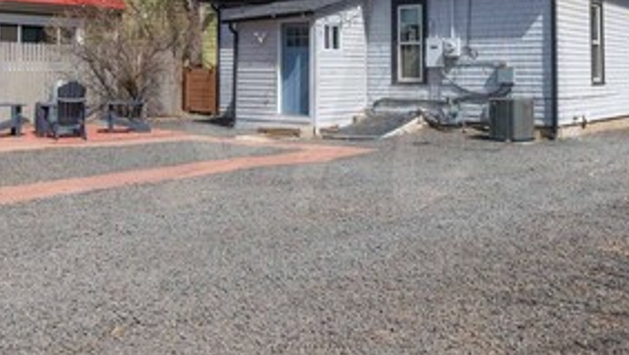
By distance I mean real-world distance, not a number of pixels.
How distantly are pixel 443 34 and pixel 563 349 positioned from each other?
1194 cm

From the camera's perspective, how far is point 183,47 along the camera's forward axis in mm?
22545

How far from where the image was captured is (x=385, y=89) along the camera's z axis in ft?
51.9

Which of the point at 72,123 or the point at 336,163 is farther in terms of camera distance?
the point at 72,123

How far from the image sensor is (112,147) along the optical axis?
1256 cm

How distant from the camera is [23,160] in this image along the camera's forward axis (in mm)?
10801

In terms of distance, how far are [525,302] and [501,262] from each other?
2.93 ft

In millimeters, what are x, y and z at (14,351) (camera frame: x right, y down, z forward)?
(-1435, 823, 3756)

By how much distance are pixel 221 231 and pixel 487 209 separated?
2567 millimetres

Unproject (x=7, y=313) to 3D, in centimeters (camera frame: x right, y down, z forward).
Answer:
(-169, 74, 431)

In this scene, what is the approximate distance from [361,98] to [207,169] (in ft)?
21.1

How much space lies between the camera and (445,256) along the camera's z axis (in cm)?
551

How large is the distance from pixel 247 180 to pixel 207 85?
12020 mm

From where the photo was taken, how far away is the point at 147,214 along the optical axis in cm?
719

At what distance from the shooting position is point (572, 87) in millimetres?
14480

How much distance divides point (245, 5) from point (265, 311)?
49.3ft

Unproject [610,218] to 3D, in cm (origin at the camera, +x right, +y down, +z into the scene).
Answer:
(262, 35, 681)

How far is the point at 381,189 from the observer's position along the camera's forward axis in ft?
27.9

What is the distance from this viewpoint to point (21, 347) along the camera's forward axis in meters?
3.82

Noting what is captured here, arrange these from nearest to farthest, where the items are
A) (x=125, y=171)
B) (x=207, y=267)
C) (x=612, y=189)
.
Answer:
1. (x=207, y=267)
2. (x=612, y=189)
3. (x=125, y=171)

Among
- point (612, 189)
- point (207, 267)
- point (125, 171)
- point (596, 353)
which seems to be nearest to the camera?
point (596, 353)

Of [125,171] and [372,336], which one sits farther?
[125,171]

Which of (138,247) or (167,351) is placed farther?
(138,247)
